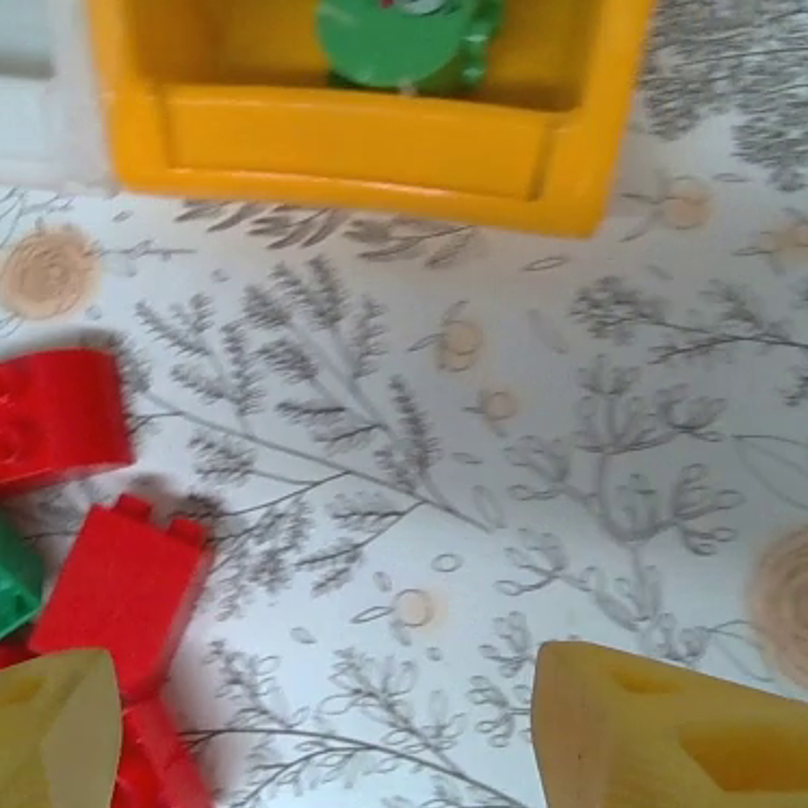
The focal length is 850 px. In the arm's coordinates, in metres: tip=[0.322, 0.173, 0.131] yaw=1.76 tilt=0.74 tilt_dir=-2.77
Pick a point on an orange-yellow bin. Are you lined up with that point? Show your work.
Orange-yellow bin: at (354, 137)
Where the gripper would land, going straight down: (403, 645)
Error right in the picture ≈ -0.003 m
Error up in the picture ≈ 0.113 m
Picture right, in the arm's axes = (cos(yaw), sin(yaw)) = (cos(1.76), sin(1.76)) = (-0.188, 0.982)
Picture up, in the arm's axes = (-sin(yaw), cos(yaw)) = (-0.982, -0.188)
Move = error right * picture right + error up * picture up = -0.003 * (-0.188, 0.982) + 0.113 * (-0.982, -0.188) = (-0.110, -0.024) m
Target = tip + move = (0.322, 0.173) + (-0.110, -0.024) = (0.212, 0.149) m
Distance to move = sqrt((-0.110)^2 + (-0.024)^2) = 0.113 m
Lined up (within 0.02 m)? 0.113 >= 0.02, so no
